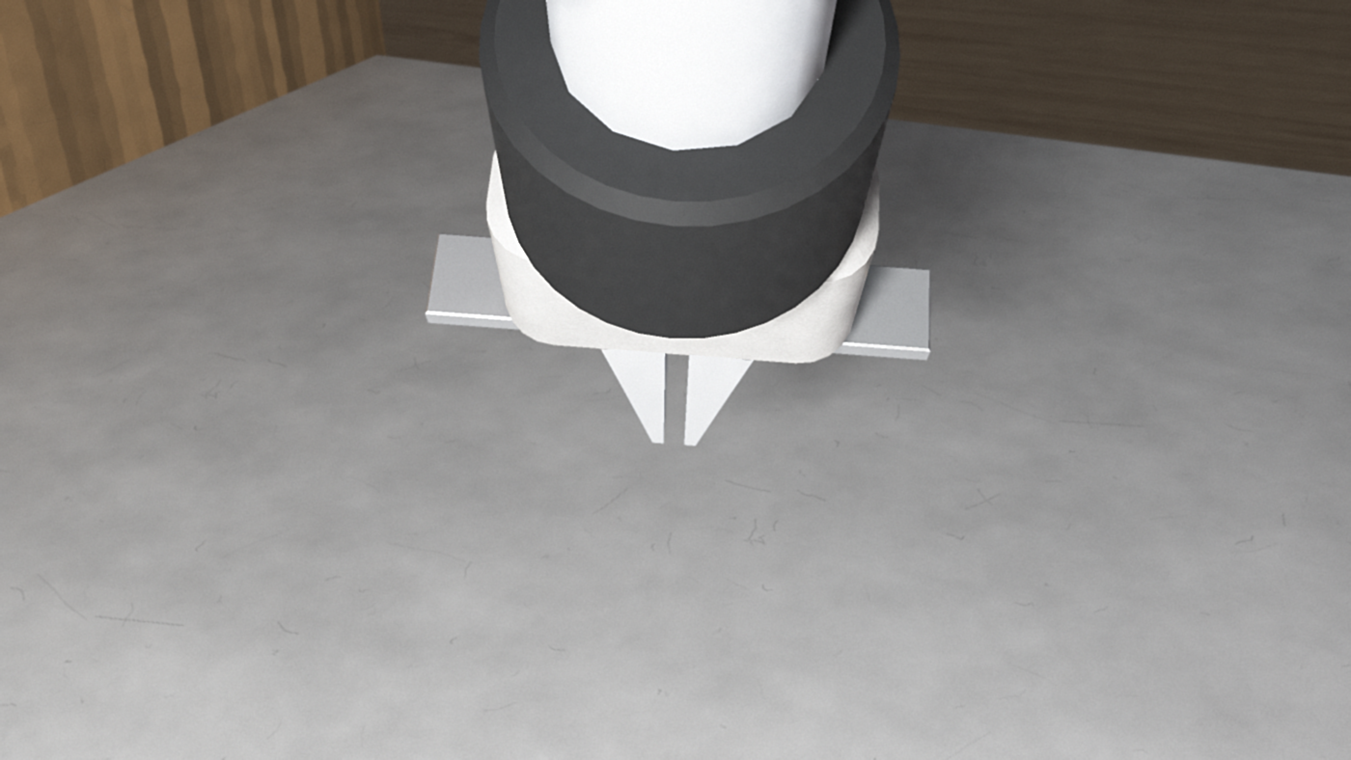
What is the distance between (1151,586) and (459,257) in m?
0.350

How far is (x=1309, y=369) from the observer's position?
72.8cm

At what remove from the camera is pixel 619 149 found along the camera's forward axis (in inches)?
9.65

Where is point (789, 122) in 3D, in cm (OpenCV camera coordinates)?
(1.9, -4.4, 24.7)

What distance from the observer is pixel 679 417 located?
710mm

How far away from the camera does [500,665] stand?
552mm

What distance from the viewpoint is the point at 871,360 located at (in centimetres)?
75.4

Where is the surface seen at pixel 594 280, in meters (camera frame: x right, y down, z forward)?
(-0.015, -0.019, 0.271)

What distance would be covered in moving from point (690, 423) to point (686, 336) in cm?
13.3

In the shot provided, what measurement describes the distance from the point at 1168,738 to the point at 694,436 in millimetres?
213

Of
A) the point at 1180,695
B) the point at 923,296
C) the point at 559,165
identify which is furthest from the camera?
the point at 1180,695

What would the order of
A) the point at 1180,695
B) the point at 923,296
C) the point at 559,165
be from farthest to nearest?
the point at 1180,695
the point at 923,296
the point at 559,165

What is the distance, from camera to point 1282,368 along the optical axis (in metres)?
0.730

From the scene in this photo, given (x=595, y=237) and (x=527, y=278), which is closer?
(x=595, y=237)

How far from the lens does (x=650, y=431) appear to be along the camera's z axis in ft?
1.388

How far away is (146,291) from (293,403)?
0.187 metres

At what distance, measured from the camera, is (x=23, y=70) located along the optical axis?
974mm

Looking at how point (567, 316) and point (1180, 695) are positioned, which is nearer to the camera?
point (567, 316)

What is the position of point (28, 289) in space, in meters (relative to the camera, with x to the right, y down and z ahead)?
(-0.389, -0.054, 0.874)

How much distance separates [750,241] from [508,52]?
0.053 m

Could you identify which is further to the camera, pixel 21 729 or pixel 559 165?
pixel 21 729

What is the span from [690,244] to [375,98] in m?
0.984

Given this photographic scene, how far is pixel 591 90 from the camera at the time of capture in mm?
241
